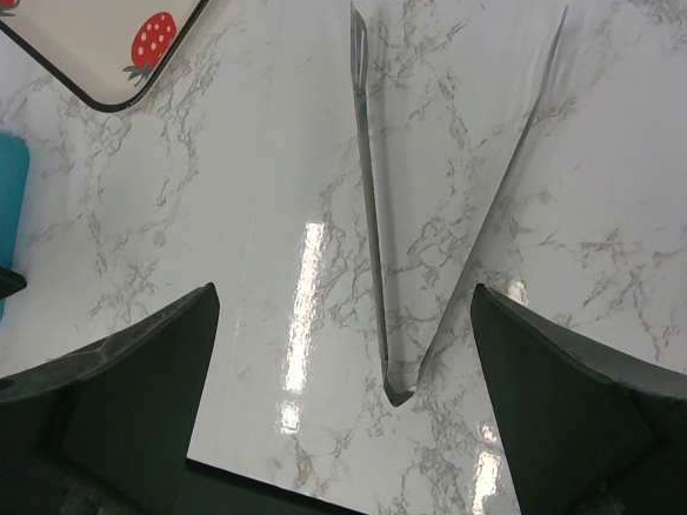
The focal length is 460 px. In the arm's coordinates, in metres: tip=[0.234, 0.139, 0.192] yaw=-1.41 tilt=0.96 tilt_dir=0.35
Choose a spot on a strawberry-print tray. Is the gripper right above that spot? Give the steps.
Strawberry-print tray: pixel (104, 18)
Spot straight below the gripper: (413, 279)
Gap right in the picture ≈ -0.261 m
Gap up in the picture ≈ 0.225 m
Picture right, in the arm's axes = (cos(yaw), sin(yaw)) = (cos(-1.41), sin(-1.41)) = (0.160, -0.987)
Picture up, in the arm's axes = (-sin(yaw), cos(yaw)) = (0.987, 0.160)
Move = gap right * picture right + gap up * picture up = -0.261 * (0.160, -0.987) + 0.225 * (0.987, 0.160) = (0.180, 0.294) m
Target = tip + move = (0.234, 0.139) + (0.180, 0.294) = (0.414, 0.433) m
Length of the move = sqrt(0.180^2 + 0.294^2) = 0.345 m
Lined up (within 0.02 m)? 0.345 >= 0.02, so no
